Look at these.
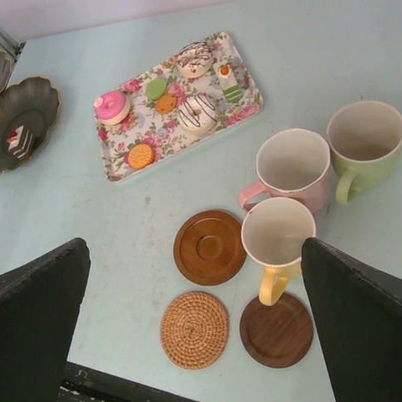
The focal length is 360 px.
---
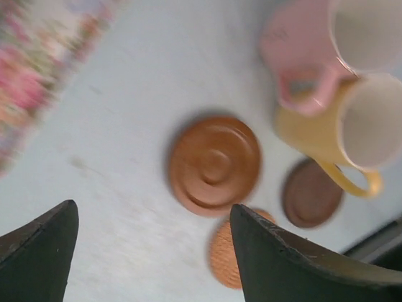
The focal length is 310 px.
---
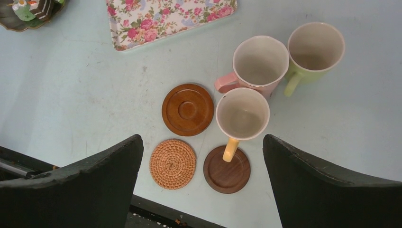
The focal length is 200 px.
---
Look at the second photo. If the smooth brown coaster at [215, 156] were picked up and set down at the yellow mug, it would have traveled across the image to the right.
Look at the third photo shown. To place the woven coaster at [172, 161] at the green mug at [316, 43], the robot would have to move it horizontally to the right in the image.
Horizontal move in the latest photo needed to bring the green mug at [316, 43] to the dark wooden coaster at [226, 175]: left.
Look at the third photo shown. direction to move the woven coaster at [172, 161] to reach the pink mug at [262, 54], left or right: right
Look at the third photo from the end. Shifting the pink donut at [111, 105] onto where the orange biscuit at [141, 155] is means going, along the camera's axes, 2 inches to the right, 4 inches down and 2 inches back.
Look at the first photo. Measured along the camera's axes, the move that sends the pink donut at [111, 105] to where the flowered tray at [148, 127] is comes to 3 inches to the right, 2 inches down and 1 inch back.
